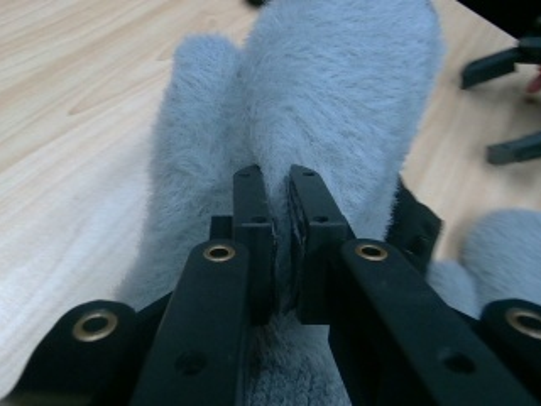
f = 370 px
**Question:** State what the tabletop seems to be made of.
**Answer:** The tabletop seems to be made of light wood or a wood-look laminate.

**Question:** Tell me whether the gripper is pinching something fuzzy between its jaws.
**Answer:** Yes, the gripper is pinching a fuzzy item between its jaws.

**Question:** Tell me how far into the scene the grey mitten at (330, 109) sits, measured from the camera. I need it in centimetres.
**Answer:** That's 13.5 cm.

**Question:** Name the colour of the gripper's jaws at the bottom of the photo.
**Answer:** The gripper's jaws are black.

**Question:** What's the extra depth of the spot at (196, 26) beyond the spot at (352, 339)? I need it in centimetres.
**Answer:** Close to 22.2 cm.

